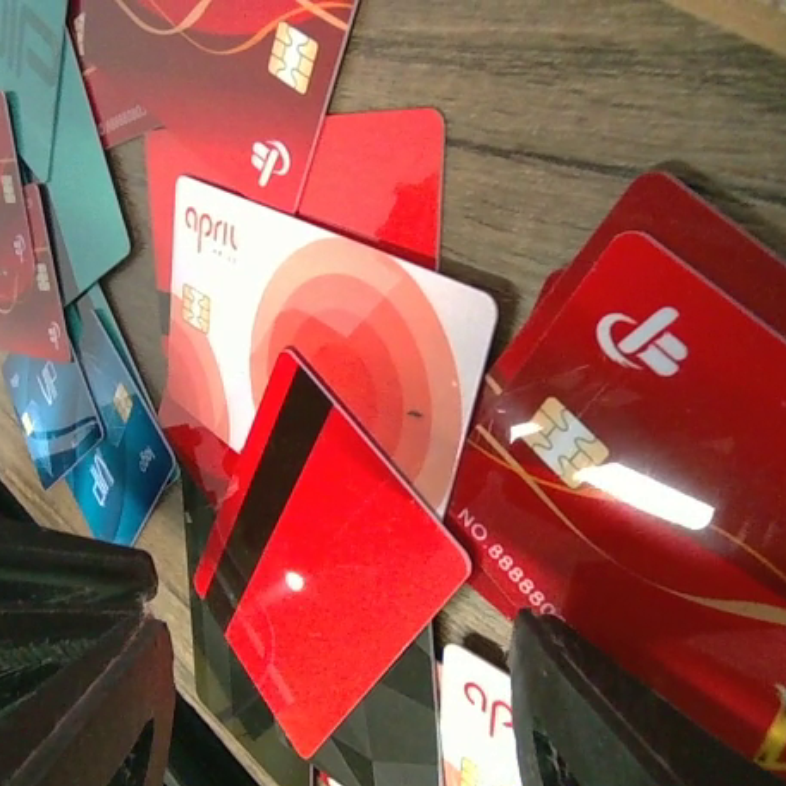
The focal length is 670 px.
Query: If a depth map placed the red card @ (324, 540) at the distance where the blue card @ (52, 403) really is, would the mapped distance for the red card @ (324, 540) be too high or too low?
Result: too high
Query: If a function returns true when its first argument is farther from the camera, does `check(the red card @ (324, 540), the blue card @ (52, 403))` return true?
Result: no
Query: To extend this photo's scene beyond the blue card @ (52, 403), continuing away from the gripper, should I add canvas on the left or right edge?
Result: left
Query: If I drag the blue card @ (52, 403) straight toward the red card @ (324, 540), which way does it move in the image, right or left?
Result: right
